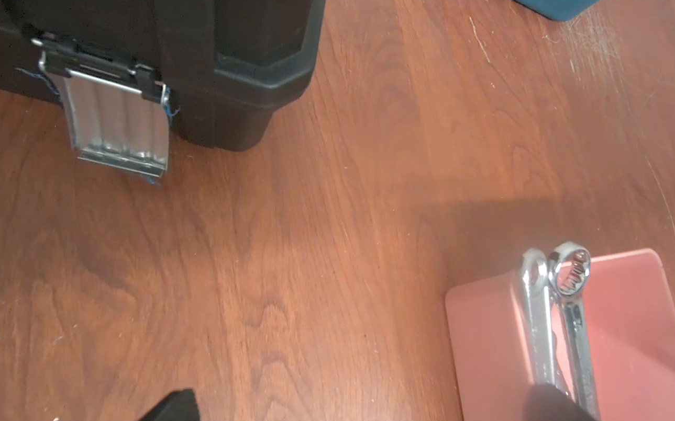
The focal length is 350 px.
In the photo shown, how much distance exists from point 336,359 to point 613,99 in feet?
1.481

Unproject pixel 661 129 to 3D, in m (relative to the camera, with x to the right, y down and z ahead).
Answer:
(0.441, -0.103, 0.435)

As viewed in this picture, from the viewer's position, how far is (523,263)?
216mm

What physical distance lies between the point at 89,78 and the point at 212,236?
10.9 cm

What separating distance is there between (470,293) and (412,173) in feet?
0.334

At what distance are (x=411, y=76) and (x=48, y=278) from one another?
0.959ft

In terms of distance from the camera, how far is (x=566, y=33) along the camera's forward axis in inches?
16.06

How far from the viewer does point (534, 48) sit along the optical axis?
0.380m

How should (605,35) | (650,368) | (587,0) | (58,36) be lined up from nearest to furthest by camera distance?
(58,36) → (650,368) → (587,0) → (605,35)

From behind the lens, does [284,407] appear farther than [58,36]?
Yes

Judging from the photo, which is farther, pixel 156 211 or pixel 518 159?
pixel 518 159

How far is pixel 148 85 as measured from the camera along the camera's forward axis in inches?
6.20

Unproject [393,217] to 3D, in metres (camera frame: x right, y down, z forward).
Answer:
(0.046, 0.005, 0.282)

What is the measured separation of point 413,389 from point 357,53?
0.258 meters

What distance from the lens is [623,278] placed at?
26.5 centimetres

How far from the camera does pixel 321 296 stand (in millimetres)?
252

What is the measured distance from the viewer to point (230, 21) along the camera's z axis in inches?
5.04

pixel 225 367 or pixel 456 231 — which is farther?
pixel 456 231

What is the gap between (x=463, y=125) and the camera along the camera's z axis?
32.4 centimetres

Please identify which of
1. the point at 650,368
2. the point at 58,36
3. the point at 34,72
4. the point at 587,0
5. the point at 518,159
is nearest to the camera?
the point at 58,36

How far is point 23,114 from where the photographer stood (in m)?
0.220

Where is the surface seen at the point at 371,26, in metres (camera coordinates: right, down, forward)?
(0.032, -0.158, 0.312)

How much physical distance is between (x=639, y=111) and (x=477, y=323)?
404 mm
